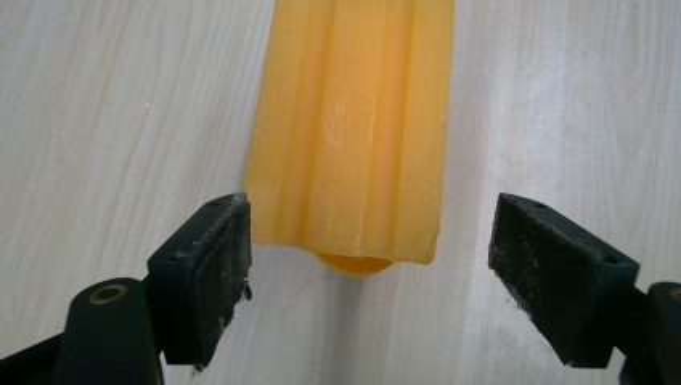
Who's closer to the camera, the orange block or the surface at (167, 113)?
the orange block
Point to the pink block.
I can't find the pink block in this picture.
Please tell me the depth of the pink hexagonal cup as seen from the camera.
I'd need a view that shows the pink hexagonal cup, and this one doesn't.
